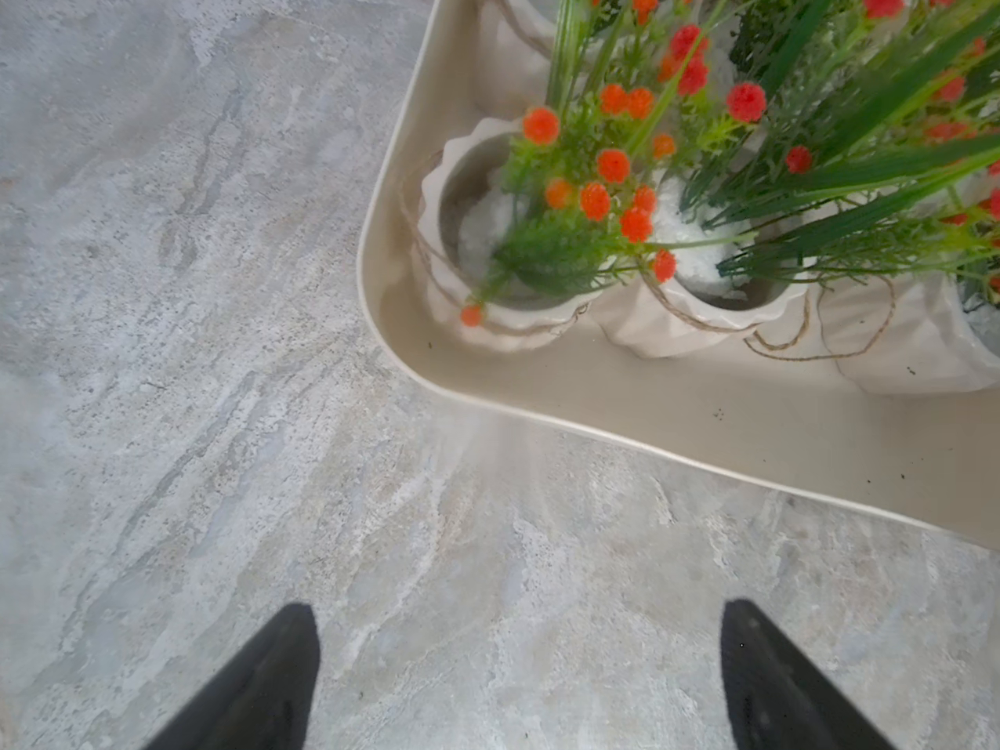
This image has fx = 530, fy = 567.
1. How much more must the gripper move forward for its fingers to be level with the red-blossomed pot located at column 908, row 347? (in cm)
17.8 centimetres
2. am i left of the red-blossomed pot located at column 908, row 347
yep
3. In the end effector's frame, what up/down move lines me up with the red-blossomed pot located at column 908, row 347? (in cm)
down 4.7 centimetres
